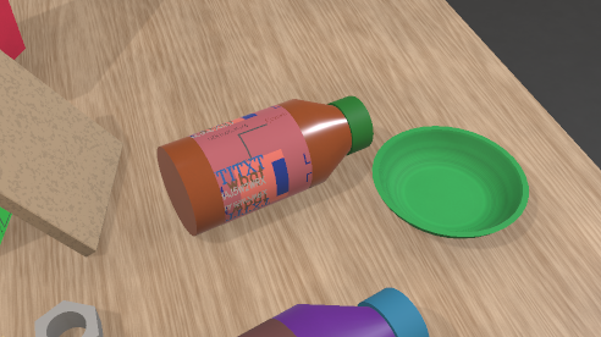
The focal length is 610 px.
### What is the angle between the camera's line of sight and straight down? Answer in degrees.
45

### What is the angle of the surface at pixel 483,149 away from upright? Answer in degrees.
34

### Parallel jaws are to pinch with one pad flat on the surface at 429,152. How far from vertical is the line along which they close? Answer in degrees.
42

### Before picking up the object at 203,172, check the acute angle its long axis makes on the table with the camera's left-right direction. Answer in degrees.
31

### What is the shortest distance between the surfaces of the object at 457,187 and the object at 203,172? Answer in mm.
5

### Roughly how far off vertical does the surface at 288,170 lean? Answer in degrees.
22

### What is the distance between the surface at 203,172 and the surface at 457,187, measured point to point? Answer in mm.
140

